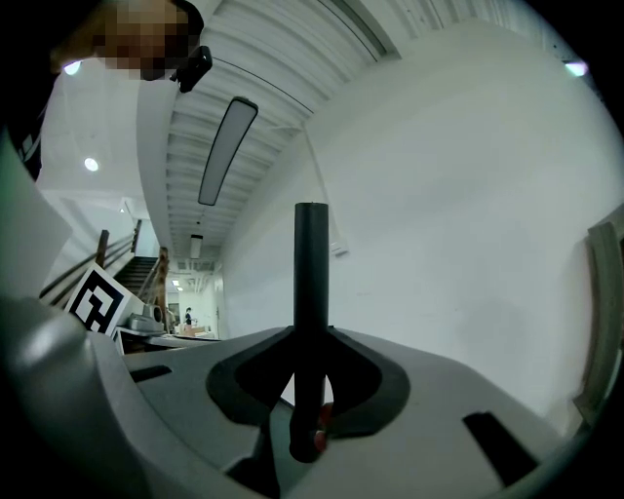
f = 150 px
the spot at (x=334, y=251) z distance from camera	0.758 m
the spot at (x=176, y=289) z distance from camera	3.977 m
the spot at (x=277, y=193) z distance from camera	1.360 m
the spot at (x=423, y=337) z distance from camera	0.452 m
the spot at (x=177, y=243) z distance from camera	2.624 m
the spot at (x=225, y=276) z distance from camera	2.690 m
